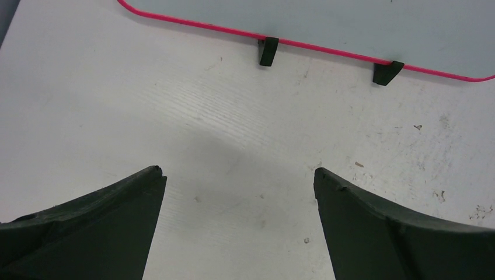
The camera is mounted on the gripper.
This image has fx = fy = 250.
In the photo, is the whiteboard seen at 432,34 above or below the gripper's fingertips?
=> above
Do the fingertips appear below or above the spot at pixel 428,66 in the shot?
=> below
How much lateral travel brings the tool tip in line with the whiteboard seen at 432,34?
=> 0.182 meters right
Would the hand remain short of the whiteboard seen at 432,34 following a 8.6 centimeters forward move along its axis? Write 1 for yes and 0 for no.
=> 1
